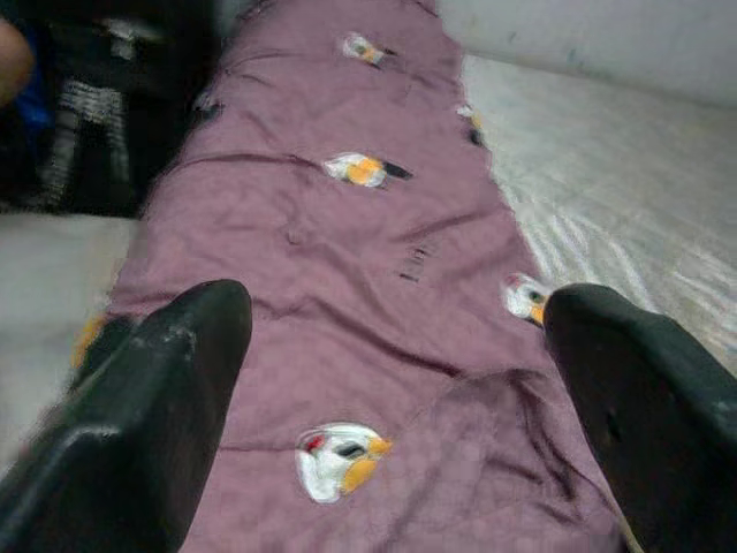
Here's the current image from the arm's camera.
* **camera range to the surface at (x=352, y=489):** 0.323 m.
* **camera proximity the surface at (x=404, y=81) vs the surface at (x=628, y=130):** The surface at (x=404, y=81).
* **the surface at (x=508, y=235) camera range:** 0.627 m.
